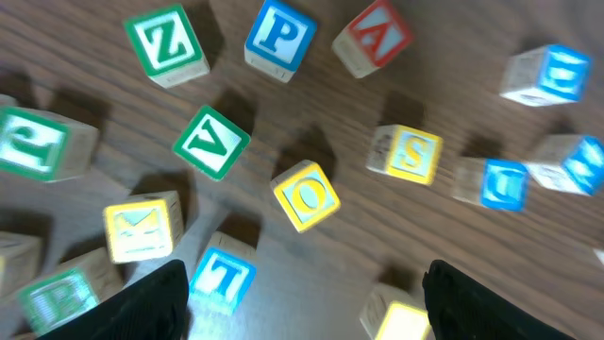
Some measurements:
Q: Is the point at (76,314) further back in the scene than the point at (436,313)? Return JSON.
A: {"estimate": true}
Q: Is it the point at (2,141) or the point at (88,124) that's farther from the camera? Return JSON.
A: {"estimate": "point at (88,124)"}
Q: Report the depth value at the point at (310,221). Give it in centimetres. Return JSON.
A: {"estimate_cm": 17.6}
